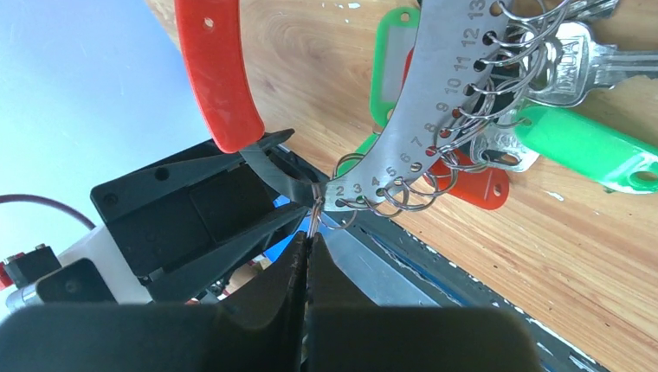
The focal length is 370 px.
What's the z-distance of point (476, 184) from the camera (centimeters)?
Approx. 16.4 centimeters.
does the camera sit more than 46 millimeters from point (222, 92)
Yes.
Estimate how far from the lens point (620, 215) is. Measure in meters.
Approx. 0.140 meters.
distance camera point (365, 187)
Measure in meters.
Approx. 0.136 meters.
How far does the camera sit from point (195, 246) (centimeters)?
Approx. 23.6 centimeters.
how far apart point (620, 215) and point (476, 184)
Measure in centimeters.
Approx. 5.2 centimeters.
